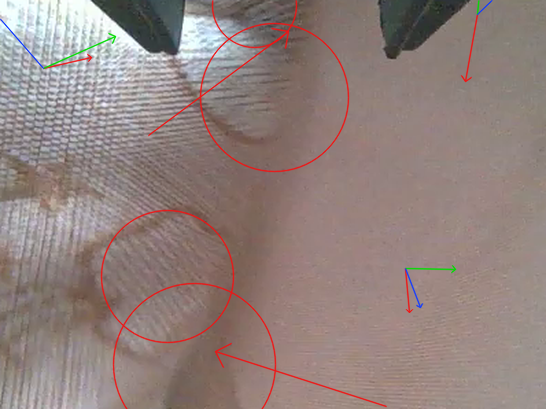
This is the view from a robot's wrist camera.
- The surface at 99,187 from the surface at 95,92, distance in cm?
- Roughly 2.3 centimeters.
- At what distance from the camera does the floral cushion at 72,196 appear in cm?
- 13.5 centimeters.
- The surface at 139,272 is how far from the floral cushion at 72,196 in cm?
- ~2.8 centimeters
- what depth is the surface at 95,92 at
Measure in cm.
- Around 13.4 centimeters.
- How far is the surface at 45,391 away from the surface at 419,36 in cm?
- Roughly 12.7 centimeters.
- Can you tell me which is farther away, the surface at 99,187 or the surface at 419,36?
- The surface at 99,187 is further away.
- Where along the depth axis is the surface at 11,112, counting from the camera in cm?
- That's 12.5 centimeters.
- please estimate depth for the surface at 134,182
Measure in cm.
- Estimated at 14.3 centimeters.
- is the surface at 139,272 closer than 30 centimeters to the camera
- Yes.
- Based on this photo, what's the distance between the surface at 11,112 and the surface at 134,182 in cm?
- roughly 3.3 centimeters
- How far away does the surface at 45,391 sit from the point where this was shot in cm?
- Approximately 14.3 centimeters.
